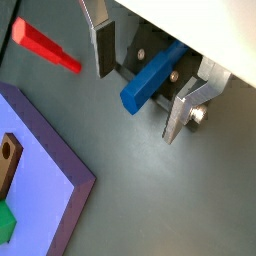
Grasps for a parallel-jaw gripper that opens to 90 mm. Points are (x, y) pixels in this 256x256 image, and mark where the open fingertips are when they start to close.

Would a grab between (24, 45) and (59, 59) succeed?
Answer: Yes

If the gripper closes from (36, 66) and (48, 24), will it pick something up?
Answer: Yes

